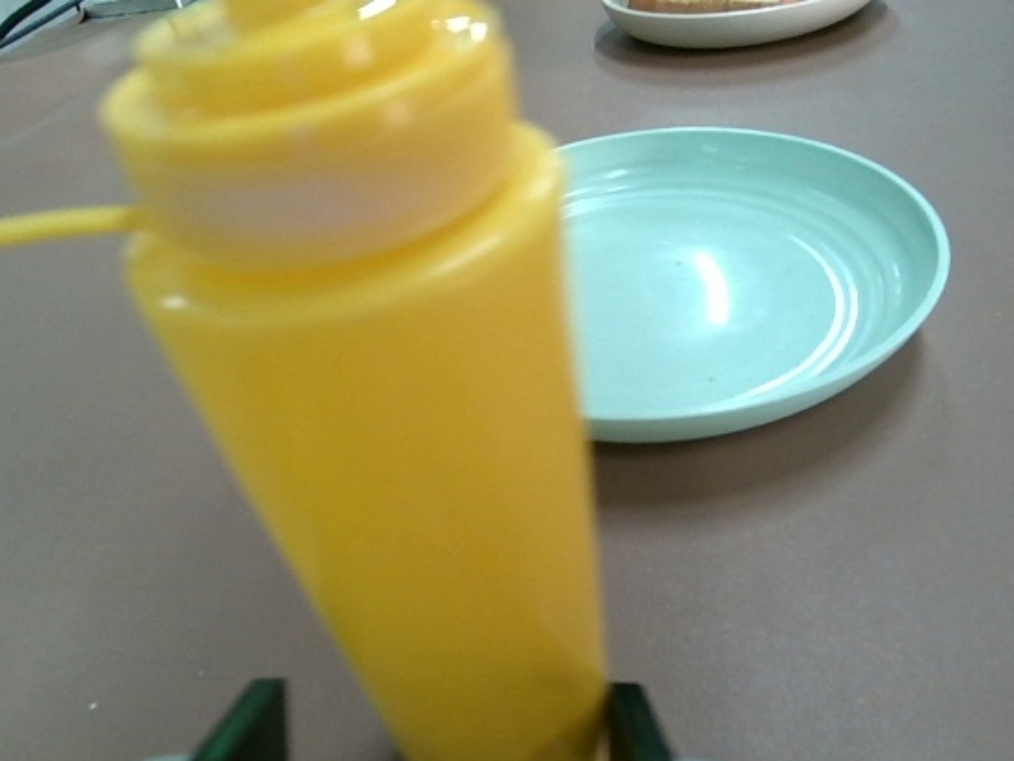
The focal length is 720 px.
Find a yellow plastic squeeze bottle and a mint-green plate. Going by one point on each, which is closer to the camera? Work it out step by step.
Yellow plastic squeeze bottle: pixel (346, 265), depth ≈ 7.6 cm
Mint-green plate: pixel (756, 268), depth ≈ 28.0 cm
Depths: 7.6 < 28.0
Answer: yellow plastic squeeze bottle
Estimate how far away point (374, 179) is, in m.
0.072
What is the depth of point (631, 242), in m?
0.307
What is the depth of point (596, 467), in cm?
22.5
